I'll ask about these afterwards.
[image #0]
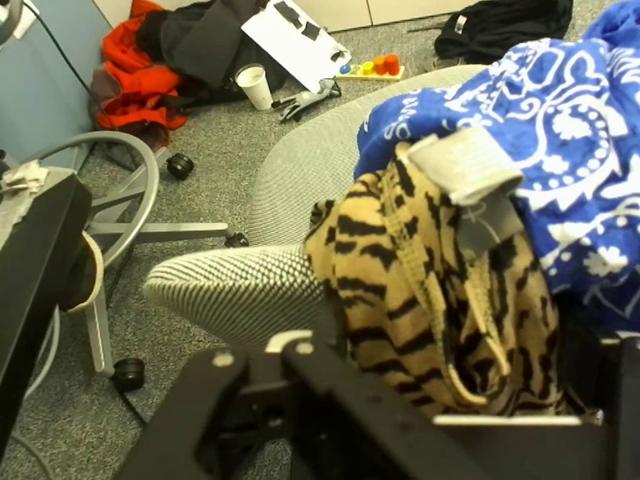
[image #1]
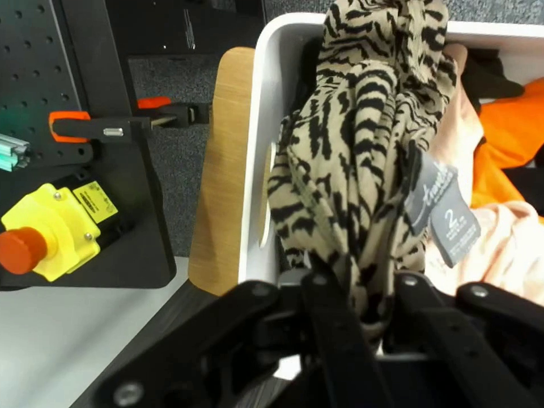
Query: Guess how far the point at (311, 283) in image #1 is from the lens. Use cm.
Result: ~12.6 cm.
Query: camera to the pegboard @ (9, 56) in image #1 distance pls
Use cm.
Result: ~38.9 cm.
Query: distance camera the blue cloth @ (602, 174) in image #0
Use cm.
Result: ~12.6 cm.
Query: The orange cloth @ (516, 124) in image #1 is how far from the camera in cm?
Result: ~37.1 cm.
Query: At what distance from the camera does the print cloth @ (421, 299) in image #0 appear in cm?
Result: ~13.4 cm.
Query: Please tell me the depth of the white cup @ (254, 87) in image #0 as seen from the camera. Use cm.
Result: ~151.7 cm.
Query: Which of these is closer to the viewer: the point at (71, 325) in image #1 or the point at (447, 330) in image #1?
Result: The point at (447, 330) in image #1.
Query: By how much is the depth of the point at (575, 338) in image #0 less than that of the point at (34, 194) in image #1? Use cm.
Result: 23.6 cm.
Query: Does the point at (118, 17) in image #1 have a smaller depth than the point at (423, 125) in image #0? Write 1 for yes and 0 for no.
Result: 0
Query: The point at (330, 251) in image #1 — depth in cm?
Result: ~13.3 cm.
